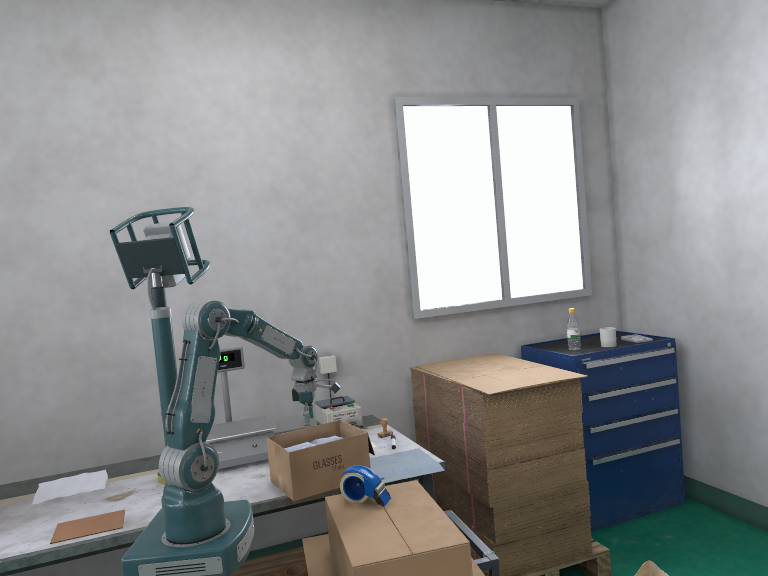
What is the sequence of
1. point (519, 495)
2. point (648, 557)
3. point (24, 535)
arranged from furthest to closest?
point (648, 557)
point (519, 495)
point (24, 535)

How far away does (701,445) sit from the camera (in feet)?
10.62

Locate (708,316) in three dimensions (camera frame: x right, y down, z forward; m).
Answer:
(1.652, 0.145, 3.111)

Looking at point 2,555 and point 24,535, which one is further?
point 24,535

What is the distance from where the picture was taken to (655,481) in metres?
3.21

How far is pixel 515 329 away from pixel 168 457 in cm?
231.9

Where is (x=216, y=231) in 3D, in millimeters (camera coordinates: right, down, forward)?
(-779, -263, 2841)

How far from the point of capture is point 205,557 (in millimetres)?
1435

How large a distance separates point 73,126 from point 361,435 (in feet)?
5.95

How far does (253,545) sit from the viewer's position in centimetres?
293.9

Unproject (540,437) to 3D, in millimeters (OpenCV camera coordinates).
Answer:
(648, 619, 2531)

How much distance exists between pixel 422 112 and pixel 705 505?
100.89 inches

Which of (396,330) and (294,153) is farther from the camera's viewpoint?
(396,330)

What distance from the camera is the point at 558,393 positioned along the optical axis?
2558 mm

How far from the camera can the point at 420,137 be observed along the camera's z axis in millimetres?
3191

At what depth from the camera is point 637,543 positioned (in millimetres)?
2917

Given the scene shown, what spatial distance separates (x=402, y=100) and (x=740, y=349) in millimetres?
2065

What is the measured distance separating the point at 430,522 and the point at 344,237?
170.2 centimetres

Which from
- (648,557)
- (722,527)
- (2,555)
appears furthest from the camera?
(722,527)

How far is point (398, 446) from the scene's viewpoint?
2.42 m

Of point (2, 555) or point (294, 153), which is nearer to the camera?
point (2, 555)

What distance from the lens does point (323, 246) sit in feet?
9.92

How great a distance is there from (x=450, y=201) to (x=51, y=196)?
1.89 meters
